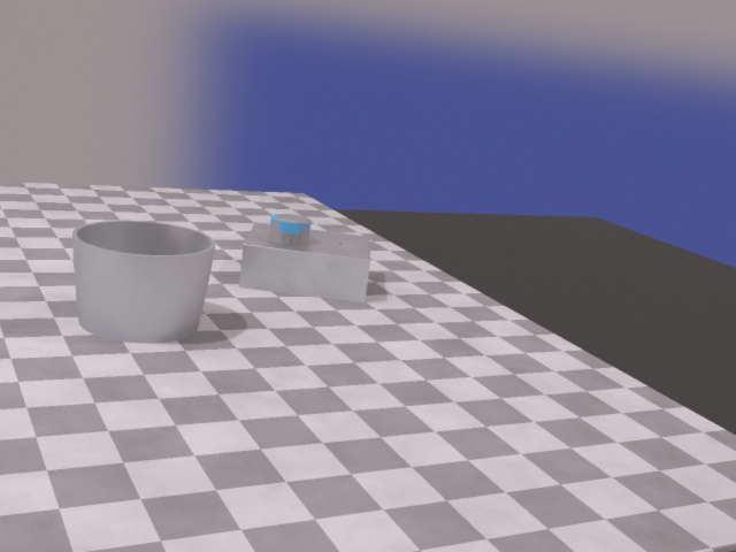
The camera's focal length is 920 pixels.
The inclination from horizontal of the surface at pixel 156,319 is 83 deg.
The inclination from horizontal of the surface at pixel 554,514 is 0 deg.
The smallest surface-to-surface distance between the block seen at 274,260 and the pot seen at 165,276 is 108 millimeters.
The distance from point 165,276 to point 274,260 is 224 millimeters.
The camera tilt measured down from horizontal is 15 deg.
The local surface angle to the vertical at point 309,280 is 0 deg.
